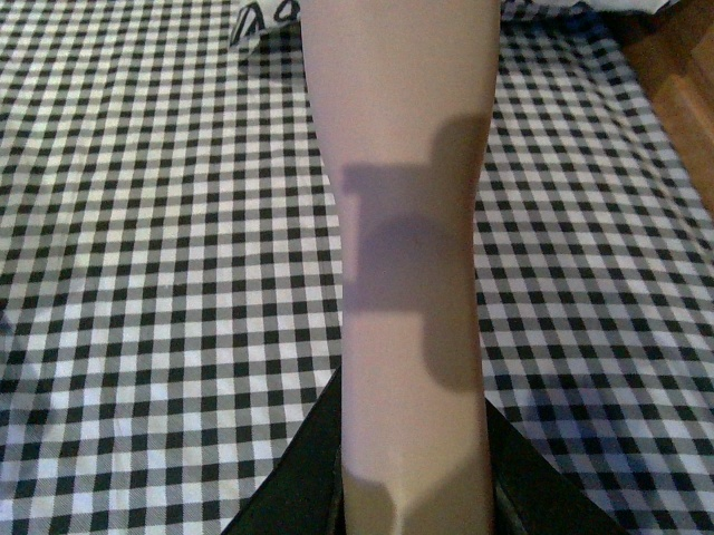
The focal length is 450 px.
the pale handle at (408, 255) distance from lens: 8 cm
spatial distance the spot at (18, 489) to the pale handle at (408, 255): 30 cm
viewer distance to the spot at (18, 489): 25 cm
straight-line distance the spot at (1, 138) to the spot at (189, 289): 24 cm
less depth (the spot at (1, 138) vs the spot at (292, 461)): the spot at (292, 461)
